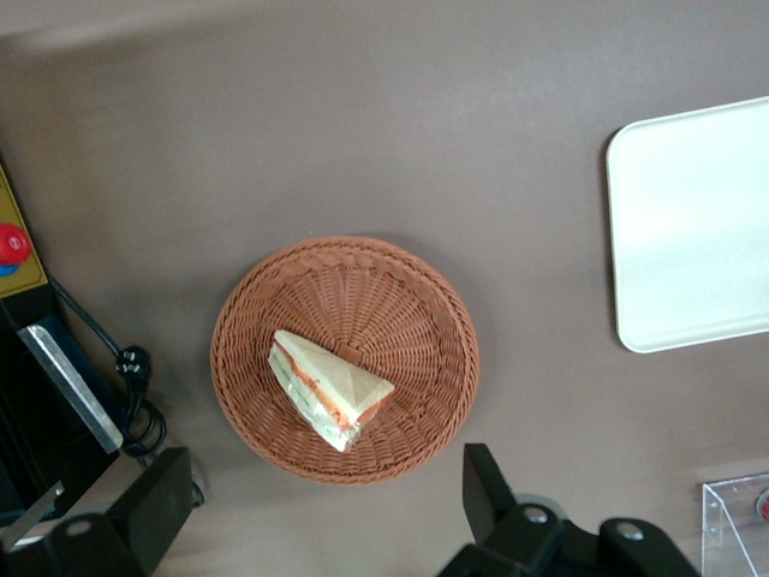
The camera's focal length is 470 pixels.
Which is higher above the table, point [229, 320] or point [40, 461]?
point [40, 461]
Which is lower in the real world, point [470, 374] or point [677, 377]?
point [677, 377]
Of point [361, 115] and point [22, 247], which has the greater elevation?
point [22, 247]
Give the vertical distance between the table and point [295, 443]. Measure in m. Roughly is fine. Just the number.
0.03
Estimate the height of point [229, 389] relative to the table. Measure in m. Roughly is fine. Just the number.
0.05
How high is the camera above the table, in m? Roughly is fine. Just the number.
0.53
